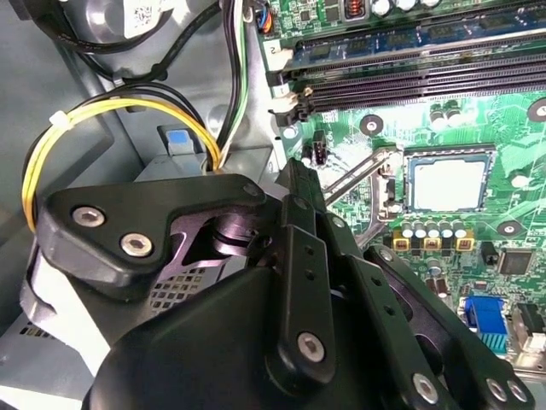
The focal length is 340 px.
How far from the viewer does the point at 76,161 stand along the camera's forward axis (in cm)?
18.6

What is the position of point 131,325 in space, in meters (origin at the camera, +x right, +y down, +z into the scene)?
(-0.028, 0.024, 0.067)

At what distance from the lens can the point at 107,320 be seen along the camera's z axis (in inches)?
2.58

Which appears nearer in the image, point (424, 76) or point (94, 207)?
point (94, 207)

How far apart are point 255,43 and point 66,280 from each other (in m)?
0.142

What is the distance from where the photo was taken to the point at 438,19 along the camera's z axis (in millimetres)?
131

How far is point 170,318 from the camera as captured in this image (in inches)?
2.51

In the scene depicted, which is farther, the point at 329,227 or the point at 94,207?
the point at 329,227

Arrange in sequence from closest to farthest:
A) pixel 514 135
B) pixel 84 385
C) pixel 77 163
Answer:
pixel 84 385, pixel 514 135, pixel 77 163

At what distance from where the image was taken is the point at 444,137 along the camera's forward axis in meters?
0.170

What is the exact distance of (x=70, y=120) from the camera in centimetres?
12.3

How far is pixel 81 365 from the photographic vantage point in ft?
0.388

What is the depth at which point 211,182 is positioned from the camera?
0.106m

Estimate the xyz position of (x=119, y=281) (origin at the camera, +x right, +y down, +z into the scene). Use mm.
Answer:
(-30, 16, 67)

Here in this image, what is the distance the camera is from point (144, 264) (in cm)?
6.9

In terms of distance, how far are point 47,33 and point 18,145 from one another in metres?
0.064

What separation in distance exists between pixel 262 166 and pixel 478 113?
0.365ft

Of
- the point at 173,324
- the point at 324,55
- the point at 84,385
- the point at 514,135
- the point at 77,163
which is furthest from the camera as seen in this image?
the point at 77,163

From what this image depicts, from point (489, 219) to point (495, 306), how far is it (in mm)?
78

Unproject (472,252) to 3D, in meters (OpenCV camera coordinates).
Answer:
(0.129, 0.032, 0.216)

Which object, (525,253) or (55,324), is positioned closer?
(55,324)

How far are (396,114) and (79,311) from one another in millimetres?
157

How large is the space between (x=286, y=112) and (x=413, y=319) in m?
0.105
